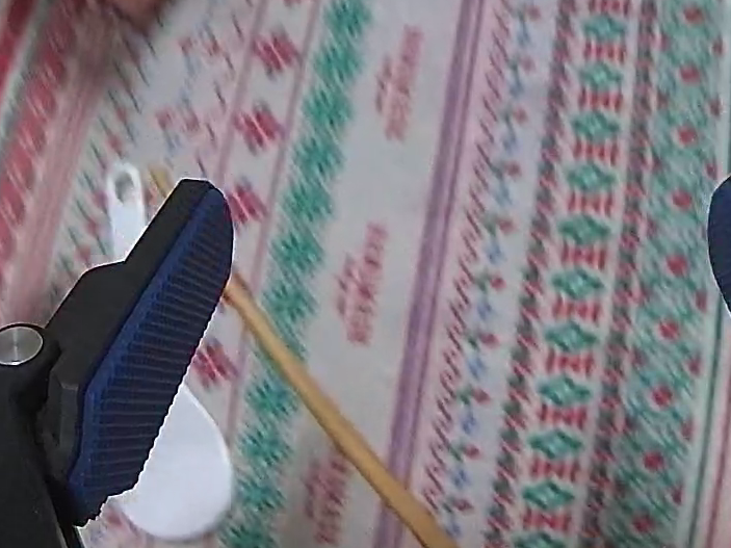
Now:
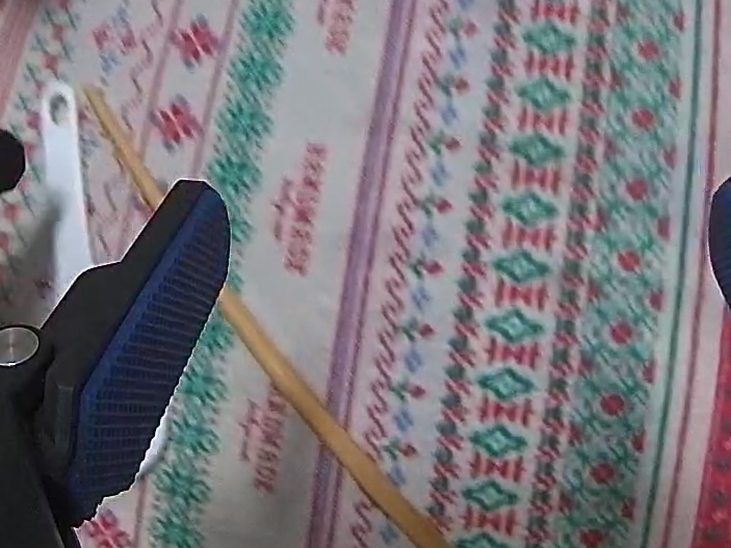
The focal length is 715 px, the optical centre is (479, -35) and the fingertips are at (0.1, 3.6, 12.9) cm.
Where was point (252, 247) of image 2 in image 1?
[317, 321]
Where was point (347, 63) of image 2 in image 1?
[405, 149]
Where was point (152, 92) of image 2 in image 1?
[217, 174]
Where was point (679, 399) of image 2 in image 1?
[715, 455]
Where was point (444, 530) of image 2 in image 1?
out of view
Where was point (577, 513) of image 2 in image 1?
out of view
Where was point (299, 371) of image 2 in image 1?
[360, 433]
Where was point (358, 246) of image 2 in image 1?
[417, 320]
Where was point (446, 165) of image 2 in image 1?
[500, 245]
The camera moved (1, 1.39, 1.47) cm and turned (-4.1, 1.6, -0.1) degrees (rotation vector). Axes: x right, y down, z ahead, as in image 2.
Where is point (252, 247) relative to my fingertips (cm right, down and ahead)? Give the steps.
In image 1: (317, 321)
Lens distortion: large, but it has little effect on this depth
Without the rotation = (317, 321) rotated by (4.1, -1.6, 0.1) degrees = (301, 261)
Shift in x = 301 - 252 = 49 px
Pixels from centre = 301 - 479 = -178 px
Depth = (focal length × move right - pixels from centre × move ahead) / shift = (715 × 1 - (-178) × 1.47) / 49 = (715 - (-261.66)) / 49 = 976.66 / 49 = 19.9 cm
Right of the camera ≈ -6.9 cm
Down from the camera ≈ 8.6 cm
Offset = (right, down, depth) - fingertips = (-6.9, 8.6, 19.9) - (0.1, 3.6, 12.9) = (-7.0, 5.0, 7.0) cm
Between the fingers? no
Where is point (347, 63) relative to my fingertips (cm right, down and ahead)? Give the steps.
In image 1: (405, 149)
Lens distortion: small
Without the rotation = (405, 149) rotated by (4.1, -1.6, 0.1) degrees = (386, 96)
Shift in x = 386 - 347 = 39 px
Pixels from centre = 386 - 479 = -93 px
Depth = (focal length × move right - pixels from centre × move ahead) / shift = (715 × 1 - (-93) × 1.47) / 39 = (715 - (-136.71)) / 39 = 851.71 / 39 = 21.8 cm
Right of the camera = (x - centre x) × depth / focal length = (347 - 479) × 21.8 / 715 = -4.0 cm
Down from the camera = (y - centre y) × depth / focal length = (63 - (-35)) × 21.8 / 715 = 3.0 cm
Offset = (right, down, depth) - fingertips = (-4.0, 3.0, 21.8) - (0.1, 3.6, 12.9) = (-4.1, -0.6, 8.9) cm
Between the fingers? no
